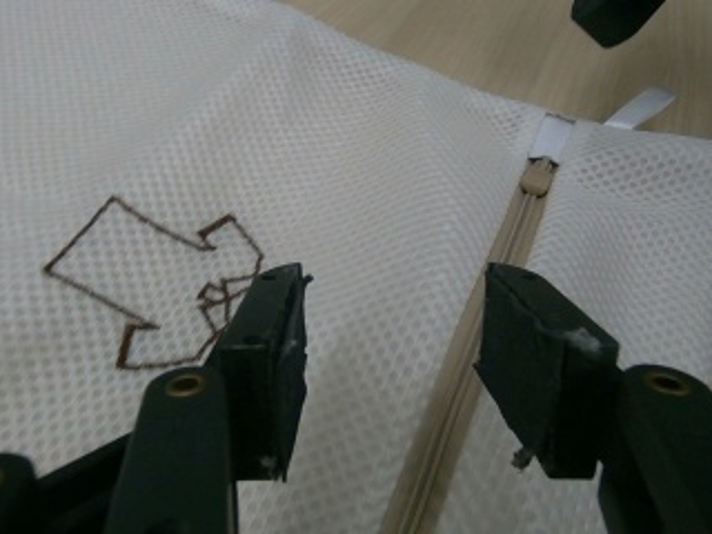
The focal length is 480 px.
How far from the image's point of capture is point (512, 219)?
0.624 ft

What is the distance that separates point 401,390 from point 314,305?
0.039 meters

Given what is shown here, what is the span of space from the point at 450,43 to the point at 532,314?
22.2 cm

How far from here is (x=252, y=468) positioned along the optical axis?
0.247 ft

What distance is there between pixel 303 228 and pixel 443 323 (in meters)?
0.061

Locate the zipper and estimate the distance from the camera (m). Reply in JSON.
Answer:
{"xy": [535, 179], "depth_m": 0.200}

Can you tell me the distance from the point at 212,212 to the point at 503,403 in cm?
12.7

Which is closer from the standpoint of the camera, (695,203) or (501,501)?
(501,501)

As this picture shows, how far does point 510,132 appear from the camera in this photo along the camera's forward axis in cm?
21.5

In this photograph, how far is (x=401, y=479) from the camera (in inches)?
5.32

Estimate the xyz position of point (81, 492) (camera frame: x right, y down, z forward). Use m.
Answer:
(-0.035, 0.029, 0.061)

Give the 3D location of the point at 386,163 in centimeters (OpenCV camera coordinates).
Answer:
(1.2, -4.3, 20.1)

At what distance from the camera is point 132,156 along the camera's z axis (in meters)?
0.187

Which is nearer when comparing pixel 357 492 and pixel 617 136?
pixel 357 492

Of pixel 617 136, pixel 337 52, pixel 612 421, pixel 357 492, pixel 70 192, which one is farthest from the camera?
pixel 337 52

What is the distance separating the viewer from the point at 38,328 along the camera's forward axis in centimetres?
14.5

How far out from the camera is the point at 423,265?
174 millimetres

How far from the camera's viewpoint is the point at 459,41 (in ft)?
0.862
